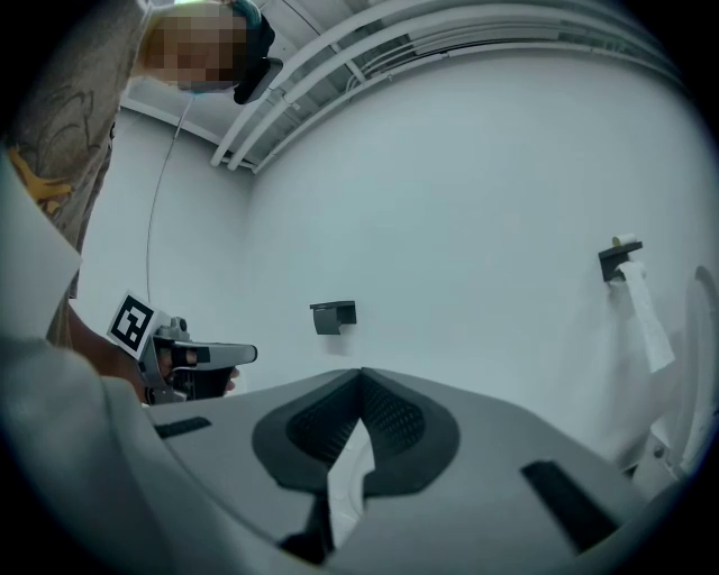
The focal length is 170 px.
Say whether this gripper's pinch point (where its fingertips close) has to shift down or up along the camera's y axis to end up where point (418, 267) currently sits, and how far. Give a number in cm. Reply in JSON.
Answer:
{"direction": "up", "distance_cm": 11.1}

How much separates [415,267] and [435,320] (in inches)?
7.80

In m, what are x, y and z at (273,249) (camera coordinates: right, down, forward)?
(-0.580, -0.231, 1.061)

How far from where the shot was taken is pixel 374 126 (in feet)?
2.44

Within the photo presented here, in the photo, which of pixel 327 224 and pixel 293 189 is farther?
pixel 293 189

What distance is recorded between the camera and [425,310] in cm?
55.9

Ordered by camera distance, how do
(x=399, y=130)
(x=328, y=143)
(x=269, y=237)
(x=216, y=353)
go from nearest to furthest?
(x=216, y=353), (x=399, y=130), (x=328, y=143), (x=269, y=237)

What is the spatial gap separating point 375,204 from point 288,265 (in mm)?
605

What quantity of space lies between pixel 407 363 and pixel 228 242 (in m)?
1.64

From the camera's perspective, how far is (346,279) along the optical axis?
73.7 cm

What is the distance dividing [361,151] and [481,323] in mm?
970

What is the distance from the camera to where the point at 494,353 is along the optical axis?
1.394 feet

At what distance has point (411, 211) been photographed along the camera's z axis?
61.2 centimetres

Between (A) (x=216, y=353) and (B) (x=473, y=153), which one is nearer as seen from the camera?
(A) (x=216, y=353)

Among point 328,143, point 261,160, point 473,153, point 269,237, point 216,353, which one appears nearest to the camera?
point 216,353

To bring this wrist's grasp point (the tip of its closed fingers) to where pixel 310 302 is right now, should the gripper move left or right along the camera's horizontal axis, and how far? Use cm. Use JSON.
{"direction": "left", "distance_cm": 24.0}

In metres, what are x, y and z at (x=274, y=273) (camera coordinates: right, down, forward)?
(-0.546, -0.068, 1.023)

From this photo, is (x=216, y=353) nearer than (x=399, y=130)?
Yes

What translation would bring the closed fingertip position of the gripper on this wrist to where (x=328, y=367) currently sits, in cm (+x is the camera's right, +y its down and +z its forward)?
(-13.9, 34.3, 63.8)

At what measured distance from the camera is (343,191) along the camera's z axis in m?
0.80

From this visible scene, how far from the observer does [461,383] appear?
0.47m

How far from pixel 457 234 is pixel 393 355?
0.49 metres

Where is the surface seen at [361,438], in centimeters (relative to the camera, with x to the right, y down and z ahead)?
(0.8, 69.5, 60.4)

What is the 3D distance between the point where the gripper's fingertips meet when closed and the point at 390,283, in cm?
54.5

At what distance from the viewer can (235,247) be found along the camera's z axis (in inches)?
51.56

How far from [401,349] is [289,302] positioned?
0.66 metres

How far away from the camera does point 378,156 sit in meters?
0.71
